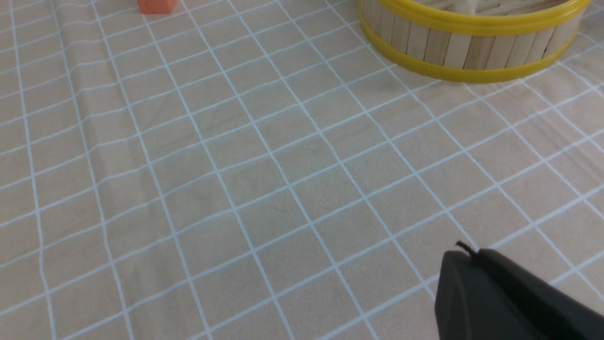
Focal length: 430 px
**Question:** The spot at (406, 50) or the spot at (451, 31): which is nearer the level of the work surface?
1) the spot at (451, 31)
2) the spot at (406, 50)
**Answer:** 2

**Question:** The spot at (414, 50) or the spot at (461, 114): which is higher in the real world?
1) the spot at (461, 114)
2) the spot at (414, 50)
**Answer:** 2

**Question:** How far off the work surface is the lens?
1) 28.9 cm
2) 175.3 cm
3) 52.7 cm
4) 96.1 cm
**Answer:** 1

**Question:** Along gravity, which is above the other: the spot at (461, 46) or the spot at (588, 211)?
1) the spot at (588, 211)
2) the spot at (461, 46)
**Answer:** 2

